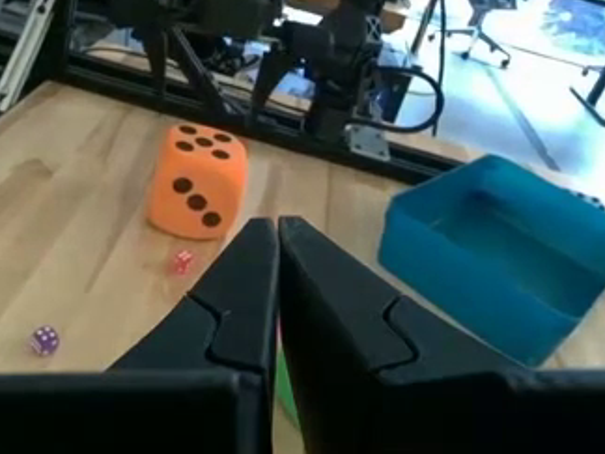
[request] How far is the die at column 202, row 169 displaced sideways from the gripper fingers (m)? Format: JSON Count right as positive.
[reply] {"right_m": -0.034}
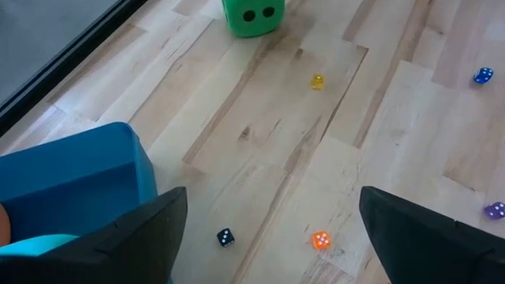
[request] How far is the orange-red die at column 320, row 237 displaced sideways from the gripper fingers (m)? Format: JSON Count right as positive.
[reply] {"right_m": 0.057}
